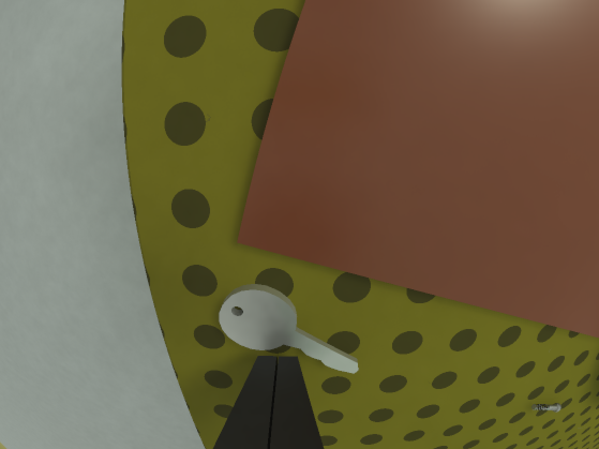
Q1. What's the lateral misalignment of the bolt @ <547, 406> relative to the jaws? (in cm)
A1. That's 16.4 centimetres to the right.

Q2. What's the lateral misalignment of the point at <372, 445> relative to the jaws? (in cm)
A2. That's 4.8 centimetres to the right.

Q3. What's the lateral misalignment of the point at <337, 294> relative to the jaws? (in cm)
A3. That's 2.0 centimetres to the right.

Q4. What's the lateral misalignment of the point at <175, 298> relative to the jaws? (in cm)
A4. That's 3.6 centimetres to the left.

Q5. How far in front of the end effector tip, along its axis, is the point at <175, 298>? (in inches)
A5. It's 0.2 inches.

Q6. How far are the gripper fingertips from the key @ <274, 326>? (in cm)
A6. 1.9 centimetres in a straight line.

